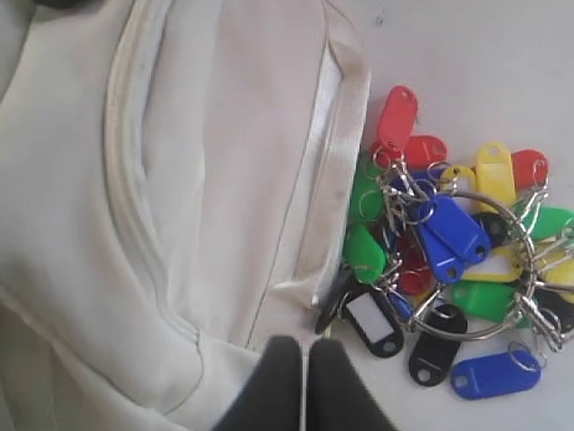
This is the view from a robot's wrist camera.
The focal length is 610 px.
The distance from the camera to pixel (x=290, y=290) is 32 cm.
The distance from the camera to pixel (x=526, y=163) is 36 cm.
The distance from the camera to pixel (x=148, y=132) is 20 cm.
The distance from the camera to pixel (x=274, y=263) is 33 cm.
The distance from the camera to pixel (x=526, y=258) is 34 cm.
The distance from the camera to pixel (x=108, y=285) is 21 cm.
